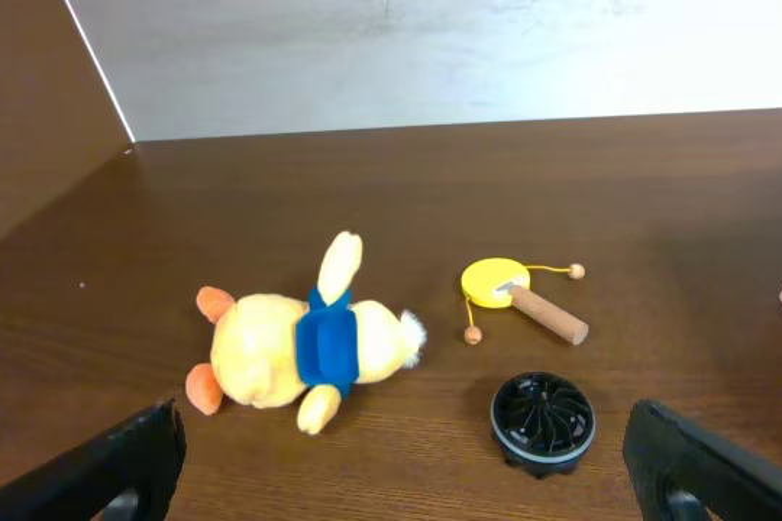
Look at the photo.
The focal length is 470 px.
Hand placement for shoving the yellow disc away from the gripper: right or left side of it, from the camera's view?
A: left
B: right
A
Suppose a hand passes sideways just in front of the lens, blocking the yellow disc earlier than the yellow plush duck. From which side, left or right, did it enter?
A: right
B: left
A
